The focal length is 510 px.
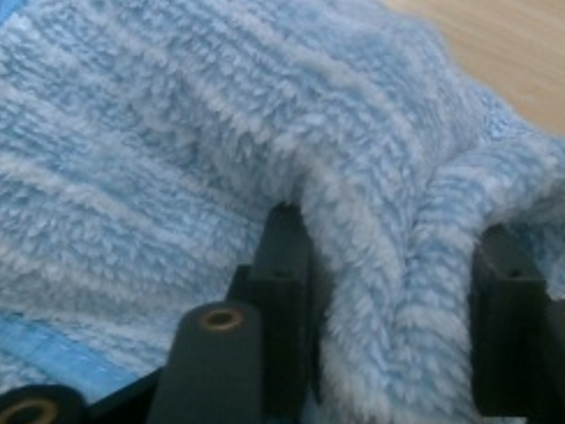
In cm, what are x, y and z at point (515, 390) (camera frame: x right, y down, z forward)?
(3.3, 2.6, 7.0)

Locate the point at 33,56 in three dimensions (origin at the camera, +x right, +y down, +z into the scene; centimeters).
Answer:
(-4.9, -3.1, 10.3)

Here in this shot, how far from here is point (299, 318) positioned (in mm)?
72

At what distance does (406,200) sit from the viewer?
3.24 inches

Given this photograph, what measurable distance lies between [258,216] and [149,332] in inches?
1.21

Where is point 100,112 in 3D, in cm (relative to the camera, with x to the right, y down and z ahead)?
(-3.6, -2.0, 10.4)

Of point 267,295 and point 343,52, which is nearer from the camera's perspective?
point 267,295

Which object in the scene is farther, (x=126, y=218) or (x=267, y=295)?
(x=126, y=218)

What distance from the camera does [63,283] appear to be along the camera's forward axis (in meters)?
0.099

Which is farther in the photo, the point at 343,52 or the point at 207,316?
the point at 343,52

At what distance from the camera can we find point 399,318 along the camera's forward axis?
0.246 ft

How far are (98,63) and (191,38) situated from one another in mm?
20

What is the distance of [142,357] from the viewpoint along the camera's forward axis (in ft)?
0.322

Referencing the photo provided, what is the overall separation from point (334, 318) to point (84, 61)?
0.072 m

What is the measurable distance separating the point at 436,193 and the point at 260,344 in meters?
0.040

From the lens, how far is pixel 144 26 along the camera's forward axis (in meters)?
0.102

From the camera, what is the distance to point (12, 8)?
10.5 centimetres

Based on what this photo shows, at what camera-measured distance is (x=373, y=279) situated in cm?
7.7

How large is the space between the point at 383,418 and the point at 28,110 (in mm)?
85

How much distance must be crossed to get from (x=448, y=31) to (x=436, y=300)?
13.8 cm

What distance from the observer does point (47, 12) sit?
0.344ft
